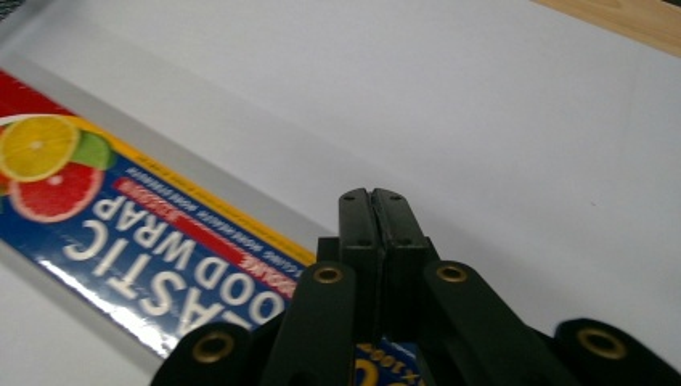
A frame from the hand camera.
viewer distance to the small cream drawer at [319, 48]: Not found.
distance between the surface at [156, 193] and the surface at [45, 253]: 51 millimeters.
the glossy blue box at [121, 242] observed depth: 153 millimeters.
